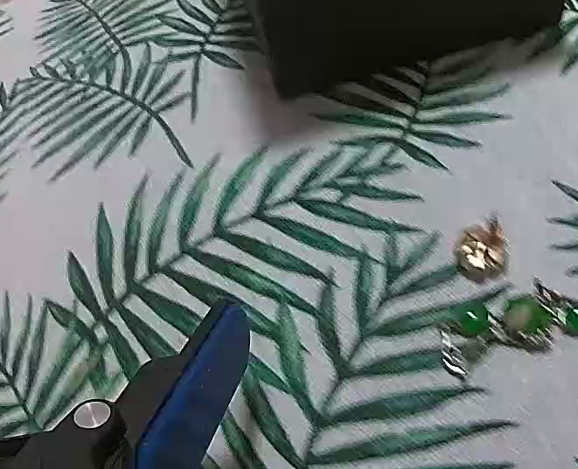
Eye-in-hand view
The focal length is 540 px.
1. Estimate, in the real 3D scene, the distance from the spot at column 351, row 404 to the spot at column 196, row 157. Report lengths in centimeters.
Around 10.2 centimeters.
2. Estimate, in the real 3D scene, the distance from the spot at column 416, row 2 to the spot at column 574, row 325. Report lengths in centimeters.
Around 12.1 centimeters.
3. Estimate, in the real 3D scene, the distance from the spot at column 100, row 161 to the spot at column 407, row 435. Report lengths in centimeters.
Around 14.6 centimeters.
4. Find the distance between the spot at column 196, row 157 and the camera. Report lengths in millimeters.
That's 190 millimeters.
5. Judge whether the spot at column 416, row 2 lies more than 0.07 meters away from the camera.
yes
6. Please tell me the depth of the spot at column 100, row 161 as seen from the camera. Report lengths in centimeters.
Roughly 19.8 centimeters from the viewpoint.
